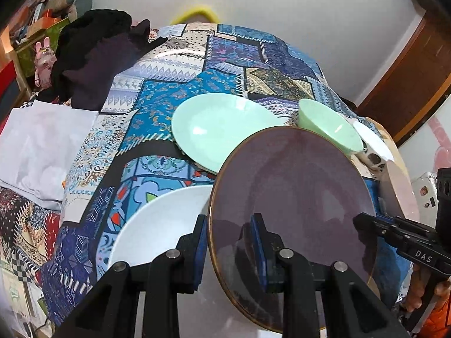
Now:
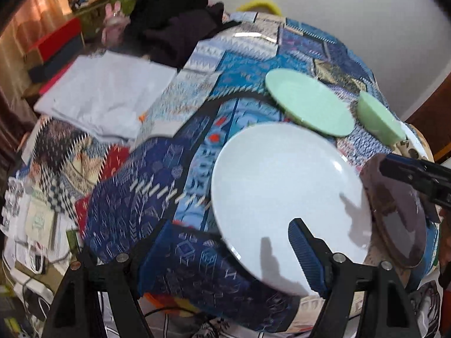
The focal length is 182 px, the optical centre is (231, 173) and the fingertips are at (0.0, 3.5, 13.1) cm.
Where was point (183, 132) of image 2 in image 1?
[88, 214]
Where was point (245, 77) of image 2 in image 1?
[152, 120]
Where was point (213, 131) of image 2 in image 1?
[115, 209]
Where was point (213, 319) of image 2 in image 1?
out of view
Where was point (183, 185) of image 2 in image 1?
[96, 281]
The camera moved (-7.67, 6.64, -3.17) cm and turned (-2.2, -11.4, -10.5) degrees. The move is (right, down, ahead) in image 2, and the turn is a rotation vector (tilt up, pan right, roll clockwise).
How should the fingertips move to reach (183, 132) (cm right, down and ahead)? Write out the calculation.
Match in image 1: (88, 214)
Lens distortion: too large to triangulate
Depth ≈ 22.1 cm
Right of the camera ≈ -6.0 cm
Down from the camera ≈ -5.2 cm
Offset = (right, down, depth) - fingertips = (-6.0, -5.2, 22.1) - (0.0, 3.5, 13.1) = (-6.0, -8.7, 9.0) cm
Between the fingers? no
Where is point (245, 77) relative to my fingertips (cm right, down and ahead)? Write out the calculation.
Match in image 1: (152, 120)
Lens distortion: too large to triangulate
Depth ≈ 29.4 cm
Right of the camera ≈ 2.6 cm
Down from the camera ≈ -17.4 cm
Offset = (right, down, depth) - fingertips = (2.6, -17.4, 29.4) - (0.0, 3.5, 13.1) = (2.6, -20.9, 16.3) cm
Between the fingers? no
